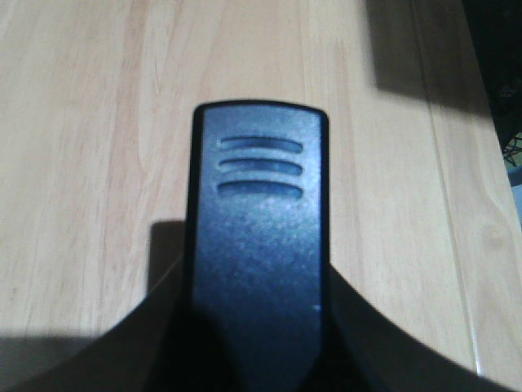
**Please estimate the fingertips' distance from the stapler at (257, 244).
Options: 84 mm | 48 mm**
48 mm

